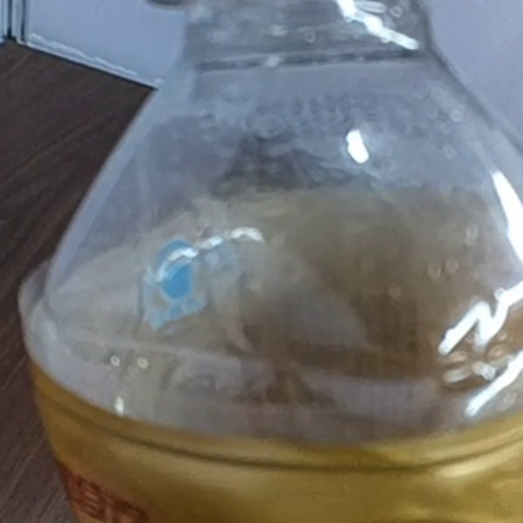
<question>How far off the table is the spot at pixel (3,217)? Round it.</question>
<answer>0 cm</answer>
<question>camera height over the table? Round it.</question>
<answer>36 cm</answer>
